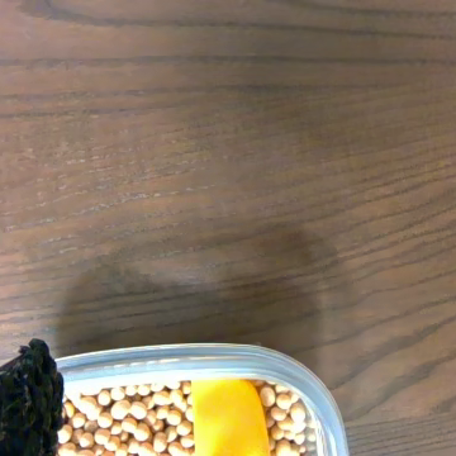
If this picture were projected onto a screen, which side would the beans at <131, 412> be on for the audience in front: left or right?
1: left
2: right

1

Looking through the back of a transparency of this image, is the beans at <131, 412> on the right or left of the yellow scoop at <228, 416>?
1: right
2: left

1

